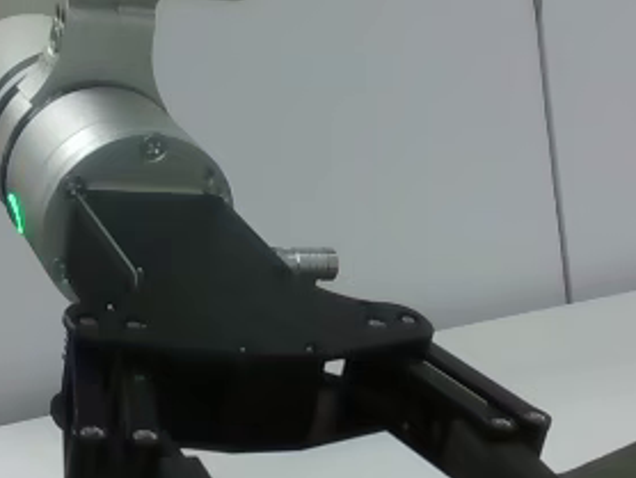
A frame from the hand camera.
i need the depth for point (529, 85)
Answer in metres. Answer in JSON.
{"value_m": 0.856}

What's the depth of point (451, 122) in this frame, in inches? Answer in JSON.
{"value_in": 33.5}

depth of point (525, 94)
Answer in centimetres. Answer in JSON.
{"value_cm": 85.6}

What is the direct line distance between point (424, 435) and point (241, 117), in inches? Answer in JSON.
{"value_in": 19.5}

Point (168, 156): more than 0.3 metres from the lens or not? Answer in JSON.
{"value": true}

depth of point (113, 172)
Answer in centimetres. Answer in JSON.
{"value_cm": 40.0}

